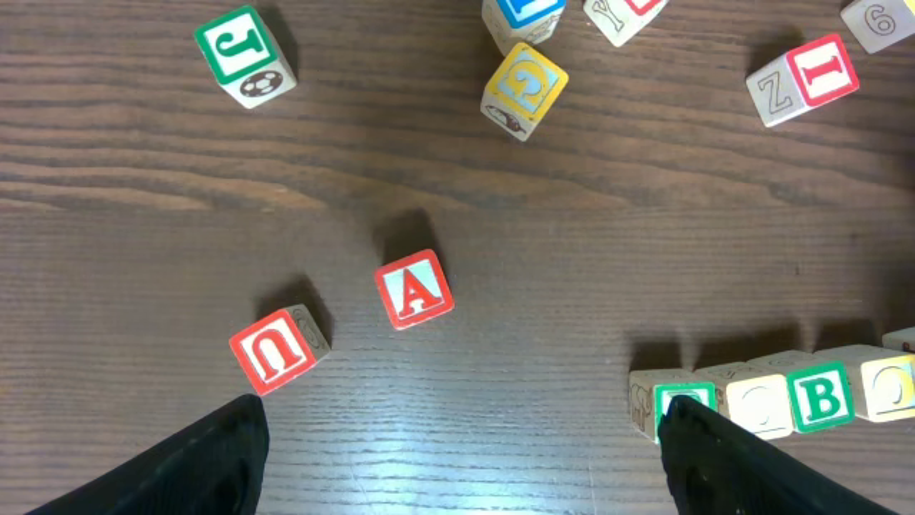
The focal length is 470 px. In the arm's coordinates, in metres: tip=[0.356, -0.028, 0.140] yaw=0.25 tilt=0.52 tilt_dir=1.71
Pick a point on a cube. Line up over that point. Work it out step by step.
Cube: at (808, 77)
Going straight down, the gripper lands at: (439, 339)
Error right in the image: about 0.177 m
Error up in the image: about 0.131 m
Image right, in the arm's axes = (cos(yaw), sin(yaw)) = (cos(0.25), sin(0.25)) = (0.969, 0.247)
Image up, in the arm's axes = (-sin(yaw), cos(yaw)) = (-0.247, 0.969)
Move = error right * image right + error up * image up = 0.177 * (0.969, 0.247) + 0.131 * (-0.247, 0.969) = (0.139, 0.171) m
Target = tip + move = (0.356, -0.028) + (0.139, 0.171) = (0.495, 0.143) m
Length of the move = sqrt(0.139^2 + 0.171^2) = 0.220 m
Already lined up (within 0.02 m)? 0.220 >= 0.02, so no
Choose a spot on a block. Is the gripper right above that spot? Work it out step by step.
Block: at (236, 42)
Going straight down, the gripper lands at: (439, 339)
Error right in the image: about -0.098 m
Error up in the image: about 0.140 m
Image right, in the arm's axes = (cos(yaw), sin(yaw)) = (cos(0.25), sin(0.25)) = (0.969, 0.247)
Image up, in the arm's axes = (-sin(yaw), cos(yaw)) = (-0.247, 0.969)
Move = error right * image right + error up * image up = -0.098 * (0.969, 0.247) + 0.140 * (-0.247, 0.969) = (-0.130, 0.111) m
Target = tip + move = (0.356, -0.028) + (-0.130, 0.111) = (0.226, 0.083) m
Length of the move = sqrt((-0.130)^2 + 0.111^2) = 0.171 m
Lined up (within 0.02 m)? 0.171 >= 0.02, so no
